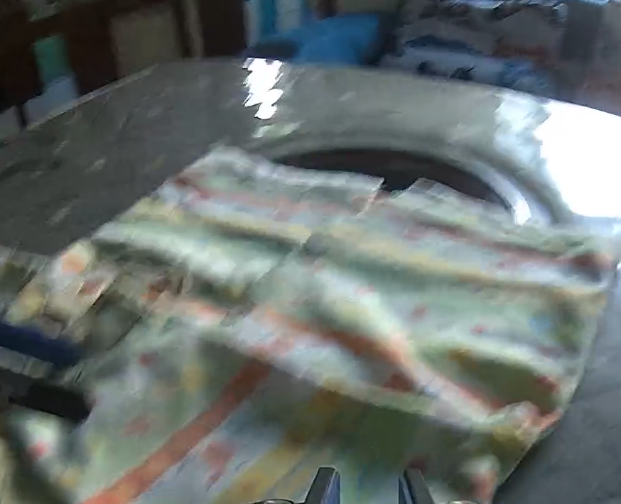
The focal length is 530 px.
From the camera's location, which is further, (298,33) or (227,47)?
(227,47)

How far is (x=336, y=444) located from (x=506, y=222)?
0.22 m

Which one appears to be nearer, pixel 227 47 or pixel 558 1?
pixel 558 1

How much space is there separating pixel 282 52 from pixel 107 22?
79.70 inches

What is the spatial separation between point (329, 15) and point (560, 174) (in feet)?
7.18

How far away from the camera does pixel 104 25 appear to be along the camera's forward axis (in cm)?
300.2

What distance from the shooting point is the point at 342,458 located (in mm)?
191

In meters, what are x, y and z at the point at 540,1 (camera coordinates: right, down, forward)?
(0.774, -0.938, 1.618)

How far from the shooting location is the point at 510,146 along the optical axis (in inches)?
18.10

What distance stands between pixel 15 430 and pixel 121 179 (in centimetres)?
30.9

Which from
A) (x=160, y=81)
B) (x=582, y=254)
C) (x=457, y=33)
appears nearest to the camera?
(x=582, y=254)

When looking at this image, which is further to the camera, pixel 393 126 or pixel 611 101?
pixel 611 101

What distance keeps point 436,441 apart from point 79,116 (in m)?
0.70

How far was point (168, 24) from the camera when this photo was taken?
286.0 cm

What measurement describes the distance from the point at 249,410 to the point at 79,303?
0.15 metres

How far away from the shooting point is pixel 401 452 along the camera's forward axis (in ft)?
0.62

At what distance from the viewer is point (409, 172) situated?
425 mm

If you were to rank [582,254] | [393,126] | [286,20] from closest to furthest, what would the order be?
[582,254] < [393,126] < [286,20]

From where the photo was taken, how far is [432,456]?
0.18m

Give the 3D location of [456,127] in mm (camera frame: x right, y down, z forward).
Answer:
(141, -128, 505)

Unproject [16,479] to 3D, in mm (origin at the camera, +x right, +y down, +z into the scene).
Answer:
(-131, 90, 188)

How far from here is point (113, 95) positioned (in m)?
0.78

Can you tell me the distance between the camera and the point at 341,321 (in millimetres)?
264
